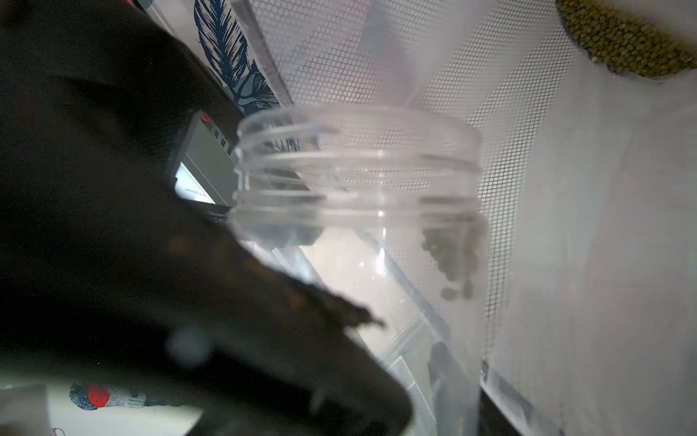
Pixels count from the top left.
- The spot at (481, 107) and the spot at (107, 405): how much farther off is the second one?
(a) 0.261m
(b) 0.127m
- (a) 0.261m
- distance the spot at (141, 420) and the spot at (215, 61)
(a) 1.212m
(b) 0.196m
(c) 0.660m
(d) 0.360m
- (c) 0.660m
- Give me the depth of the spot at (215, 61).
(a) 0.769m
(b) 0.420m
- (b) 0.420m
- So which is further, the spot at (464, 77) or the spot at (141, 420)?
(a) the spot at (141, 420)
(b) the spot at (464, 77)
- (a) the spot at (141, 420)
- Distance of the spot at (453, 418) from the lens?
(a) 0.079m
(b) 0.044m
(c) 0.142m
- (a) 0.079m
